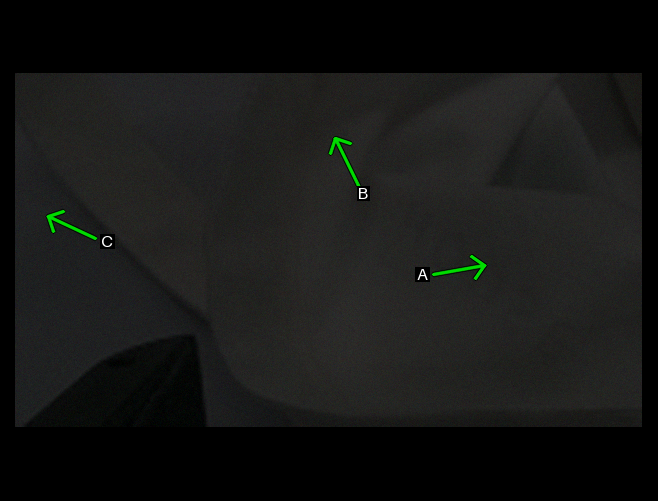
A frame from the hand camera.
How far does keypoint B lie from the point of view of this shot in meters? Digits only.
0.181
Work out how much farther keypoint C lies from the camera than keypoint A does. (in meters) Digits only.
0.045
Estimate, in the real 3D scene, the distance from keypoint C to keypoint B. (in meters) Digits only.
0.081
